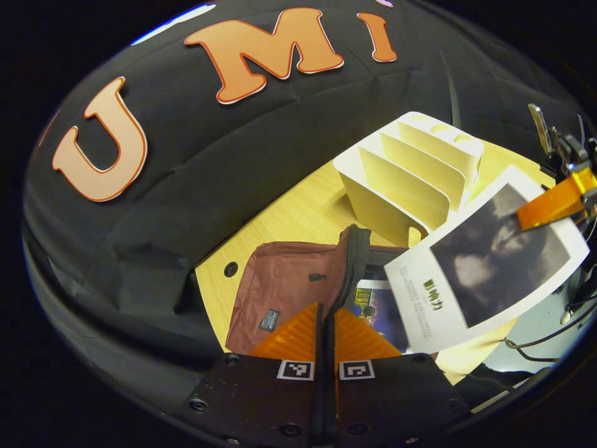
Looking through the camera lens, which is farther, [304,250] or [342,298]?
[304,250]

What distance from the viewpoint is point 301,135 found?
49.4 cm

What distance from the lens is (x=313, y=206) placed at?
59.6 cm

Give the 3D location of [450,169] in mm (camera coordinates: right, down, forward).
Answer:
(318, -135, 316)

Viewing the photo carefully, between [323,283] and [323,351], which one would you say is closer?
[323,351]

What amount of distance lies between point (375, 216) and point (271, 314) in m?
0.314

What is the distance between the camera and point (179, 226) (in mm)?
488

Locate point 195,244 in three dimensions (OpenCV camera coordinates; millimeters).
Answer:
(-323, 71, 560)

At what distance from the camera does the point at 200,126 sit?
1.147ft

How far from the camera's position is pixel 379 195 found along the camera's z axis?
327 mm

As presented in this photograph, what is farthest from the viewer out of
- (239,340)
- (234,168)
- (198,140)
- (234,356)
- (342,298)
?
(234,168)

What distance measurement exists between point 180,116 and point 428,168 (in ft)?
1.862

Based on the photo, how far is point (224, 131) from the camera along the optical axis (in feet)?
1.275

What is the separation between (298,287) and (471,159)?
0.513m

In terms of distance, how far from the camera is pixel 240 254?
589 millimetres

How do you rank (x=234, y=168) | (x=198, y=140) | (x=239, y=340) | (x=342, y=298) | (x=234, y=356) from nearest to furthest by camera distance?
1. (x=234, y=356)
2. (x=342, y=298)
3. (x=239, y=340)
4. (x=198, y=140)
5. (x=234, y=168)

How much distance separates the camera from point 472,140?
33.0 centimetres

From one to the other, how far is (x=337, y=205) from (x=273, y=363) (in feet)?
1.731

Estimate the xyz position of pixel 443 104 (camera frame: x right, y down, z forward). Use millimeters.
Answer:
(772, -765, 680)

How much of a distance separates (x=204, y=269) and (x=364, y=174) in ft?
1.951

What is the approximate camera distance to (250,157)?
0.474 metres

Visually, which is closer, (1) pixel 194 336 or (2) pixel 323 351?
(2) pixel 323 351

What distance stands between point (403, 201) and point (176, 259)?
67.5cm
